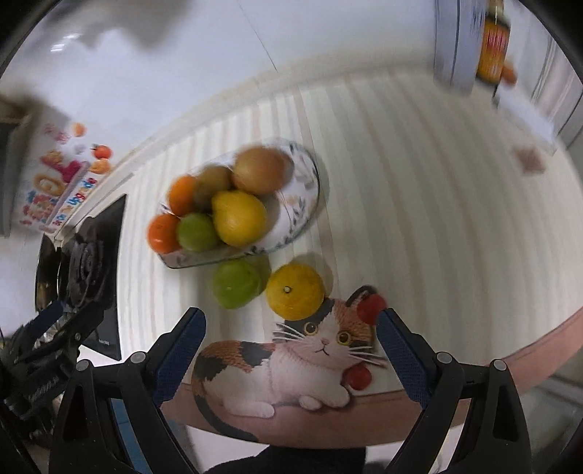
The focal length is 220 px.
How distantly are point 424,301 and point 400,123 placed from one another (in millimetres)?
245

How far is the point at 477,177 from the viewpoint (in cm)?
21.0

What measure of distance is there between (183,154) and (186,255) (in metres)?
0.226

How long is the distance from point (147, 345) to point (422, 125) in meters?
0.578

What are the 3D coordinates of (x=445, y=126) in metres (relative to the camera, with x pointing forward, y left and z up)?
(0.238, -0.230, 0.180)

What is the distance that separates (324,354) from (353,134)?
0.289m

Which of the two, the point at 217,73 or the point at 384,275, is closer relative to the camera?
the point at 384,275

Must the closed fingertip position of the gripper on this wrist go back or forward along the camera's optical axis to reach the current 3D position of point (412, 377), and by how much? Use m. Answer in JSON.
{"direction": "back", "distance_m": 0.062}

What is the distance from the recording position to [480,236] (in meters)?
0.198

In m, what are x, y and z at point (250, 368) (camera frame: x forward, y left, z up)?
(0.255, 0.050, -0.152)

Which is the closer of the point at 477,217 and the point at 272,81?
the point at 477,217

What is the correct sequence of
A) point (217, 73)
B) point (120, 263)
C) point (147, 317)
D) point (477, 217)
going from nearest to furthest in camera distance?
1. point (477, 217)
2. point (217, 73)
3. point (147, 317)
4. point (120, 263)

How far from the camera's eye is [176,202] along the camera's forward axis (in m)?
0.292

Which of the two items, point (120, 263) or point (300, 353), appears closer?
point (300, 353)

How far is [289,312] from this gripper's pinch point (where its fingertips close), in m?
0.083

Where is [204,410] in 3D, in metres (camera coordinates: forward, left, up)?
(0.260, 0.131, -0.249)

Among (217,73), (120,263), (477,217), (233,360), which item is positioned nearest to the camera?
(477,217)

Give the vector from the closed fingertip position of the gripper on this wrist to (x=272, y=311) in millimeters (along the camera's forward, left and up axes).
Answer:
(134, 22, -40)

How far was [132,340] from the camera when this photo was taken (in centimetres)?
33.9

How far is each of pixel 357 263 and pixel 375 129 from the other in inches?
7.61

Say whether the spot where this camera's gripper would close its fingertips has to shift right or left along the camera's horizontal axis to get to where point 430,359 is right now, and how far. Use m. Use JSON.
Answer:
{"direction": "right", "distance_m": 0.051}

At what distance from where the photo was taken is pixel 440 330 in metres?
0.195

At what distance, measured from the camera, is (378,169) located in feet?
0.853

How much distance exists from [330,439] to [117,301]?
0.479m

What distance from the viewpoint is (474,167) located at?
213 mm

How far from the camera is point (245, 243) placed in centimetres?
25.2

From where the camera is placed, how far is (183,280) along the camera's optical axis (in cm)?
32.0
